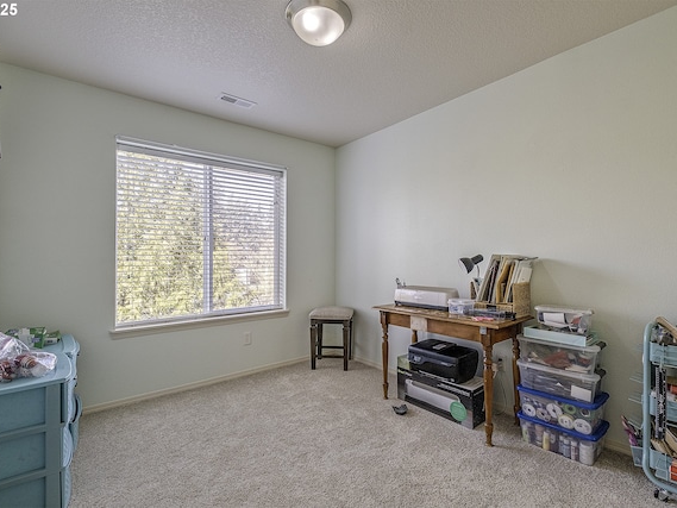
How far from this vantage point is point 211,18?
183cm

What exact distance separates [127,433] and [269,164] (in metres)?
2.57

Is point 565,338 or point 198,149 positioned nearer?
point 565,338

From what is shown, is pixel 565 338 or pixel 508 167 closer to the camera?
pixel 565 338

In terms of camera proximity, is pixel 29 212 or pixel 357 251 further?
pixel 357 251

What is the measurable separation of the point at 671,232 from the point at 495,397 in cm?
154

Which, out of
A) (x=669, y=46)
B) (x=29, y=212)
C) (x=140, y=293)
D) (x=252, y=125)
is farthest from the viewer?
(x=252, y=125)

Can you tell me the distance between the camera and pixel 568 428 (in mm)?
1865

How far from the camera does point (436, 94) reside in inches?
106

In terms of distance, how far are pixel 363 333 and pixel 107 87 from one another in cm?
317

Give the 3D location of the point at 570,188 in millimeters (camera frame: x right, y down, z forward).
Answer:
(1514, -427, 2131)

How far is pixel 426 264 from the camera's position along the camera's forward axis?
9.85 ft

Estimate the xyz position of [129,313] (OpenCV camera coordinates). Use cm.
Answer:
(-172, 49, 275)

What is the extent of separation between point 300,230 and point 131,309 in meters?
1.77

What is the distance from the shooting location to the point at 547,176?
2236 mm

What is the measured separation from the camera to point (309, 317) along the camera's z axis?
138 inches

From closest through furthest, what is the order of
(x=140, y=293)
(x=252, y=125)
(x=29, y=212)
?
(x=29, y=212) < (x=140, y=293) < (x=252, y=125)

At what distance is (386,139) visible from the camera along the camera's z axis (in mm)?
3392

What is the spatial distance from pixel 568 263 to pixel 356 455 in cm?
181

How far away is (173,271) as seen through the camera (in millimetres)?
2939

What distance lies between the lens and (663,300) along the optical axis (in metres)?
1.78

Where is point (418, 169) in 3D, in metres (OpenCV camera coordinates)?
(0.75, -0.79, 3.08)

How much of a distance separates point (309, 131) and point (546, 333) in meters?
2.80
